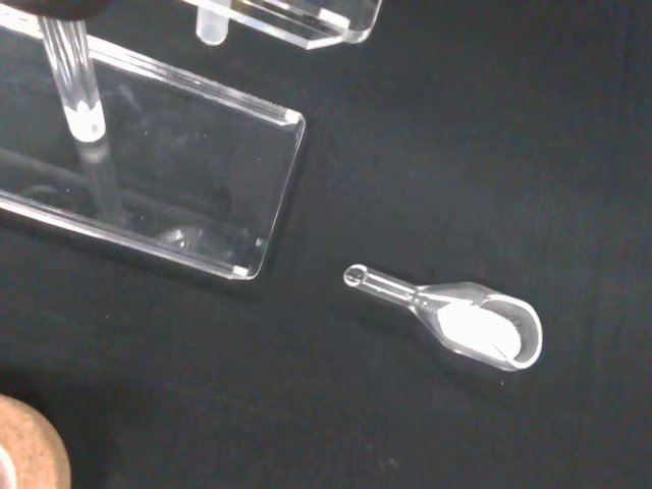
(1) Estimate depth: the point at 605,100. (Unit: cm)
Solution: approx. 39.5 centimeters
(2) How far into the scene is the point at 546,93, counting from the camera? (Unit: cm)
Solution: approx. 38.5 centimeters
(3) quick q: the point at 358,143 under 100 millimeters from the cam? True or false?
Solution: false
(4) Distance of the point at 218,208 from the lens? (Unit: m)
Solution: approx. 0.313 meters
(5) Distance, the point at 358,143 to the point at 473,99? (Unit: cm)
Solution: approx. 8.0 centimeters
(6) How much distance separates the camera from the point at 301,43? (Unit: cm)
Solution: approx. 14.5 centimeters
